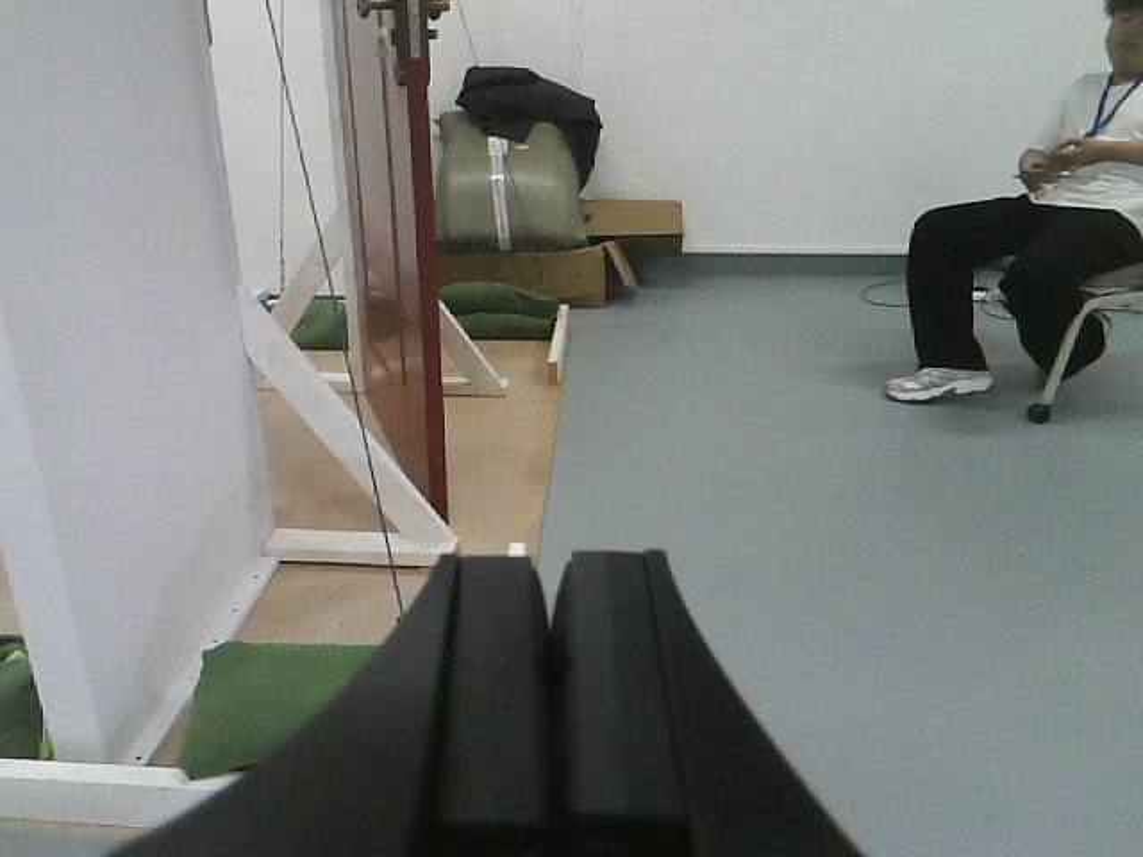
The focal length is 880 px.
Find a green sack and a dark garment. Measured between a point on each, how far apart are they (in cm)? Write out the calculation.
Green sack: at (259, 691), depth ≈ 118.8 cm
Dark garment: at (506, 99), depth ≈ 357.0 cm
Difference in the image plane ≈ 159.3 cm
Depth difference = 357.0 - 118.8 = 238.2 cm
Distance = √(difference in the image plane² + depth difference²) = √(159.3² + 238.2²) = 286.6 cm
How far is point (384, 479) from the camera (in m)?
1.748
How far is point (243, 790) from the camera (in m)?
0.077
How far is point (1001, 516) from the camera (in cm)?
199.8
